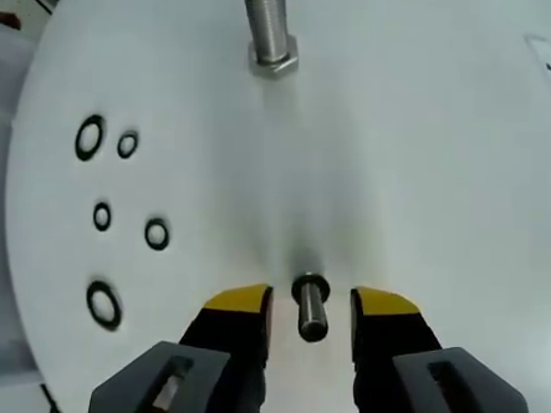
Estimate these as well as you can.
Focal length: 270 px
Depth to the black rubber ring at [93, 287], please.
12.5 cm
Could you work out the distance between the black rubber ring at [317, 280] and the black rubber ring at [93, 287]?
14.9 cm
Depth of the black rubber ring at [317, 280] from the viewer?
12.8 cm
